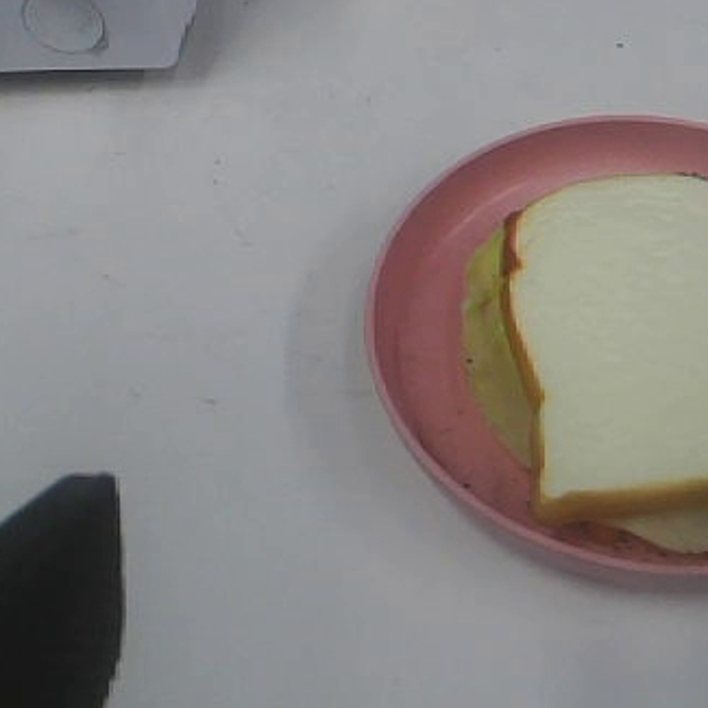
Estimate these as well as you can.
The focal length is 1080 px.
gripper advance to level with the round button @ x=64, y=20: 40.9 cm.
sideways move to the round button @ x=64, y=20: 16.3 cm left.
